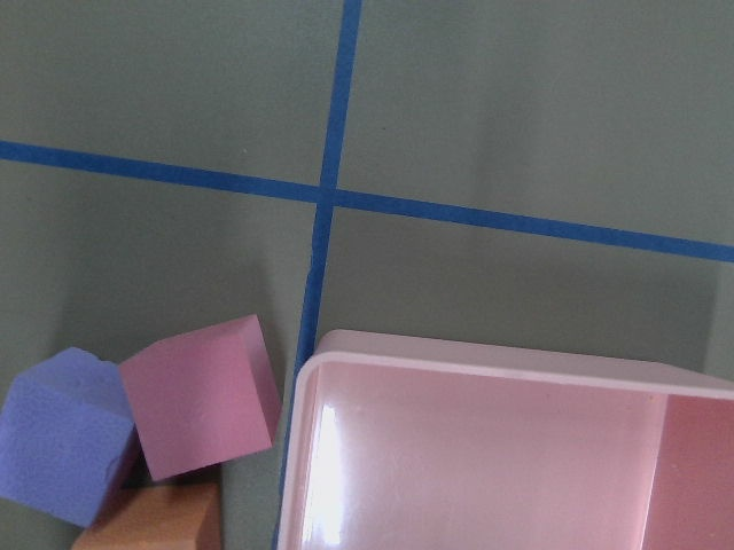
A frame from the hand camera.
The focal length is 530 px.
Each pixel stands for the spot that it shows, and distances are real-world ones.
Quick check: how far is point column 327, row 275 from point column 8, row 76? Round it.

About 21 centimetres.

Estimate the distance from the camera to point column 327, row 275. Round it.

About 31 centimetres.

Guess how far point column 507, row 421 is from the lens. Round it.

About 33 centimetres.

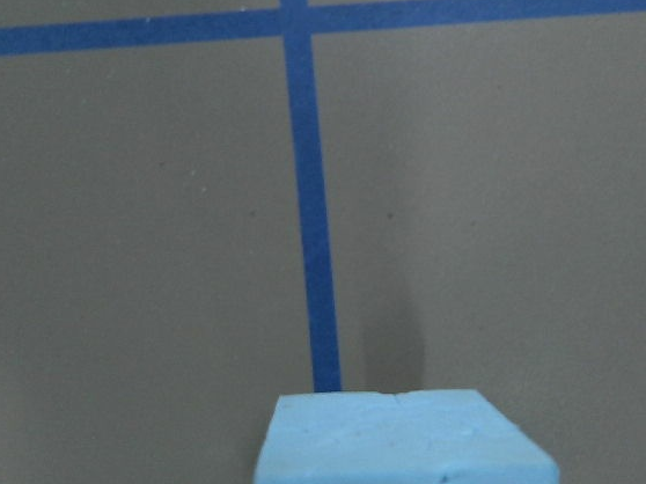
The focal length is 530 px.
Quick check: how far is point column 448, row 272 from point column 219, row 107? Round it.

About 10 centimetres.

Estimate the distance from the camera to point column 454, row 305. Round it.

About 19 centimetres.

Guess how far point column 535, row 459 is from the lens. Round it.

About 11 centimetres.

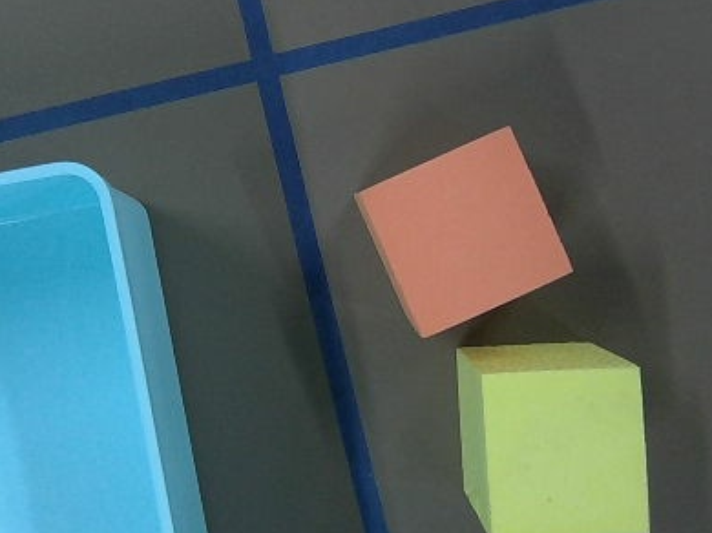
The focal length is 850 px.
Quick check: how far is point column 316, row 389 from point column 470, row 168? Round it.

About 13 centimetres.

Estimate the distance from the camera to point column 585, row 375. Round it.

About 33 centimetres.

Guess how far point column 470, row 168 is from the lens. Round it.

About 32 centimetres.

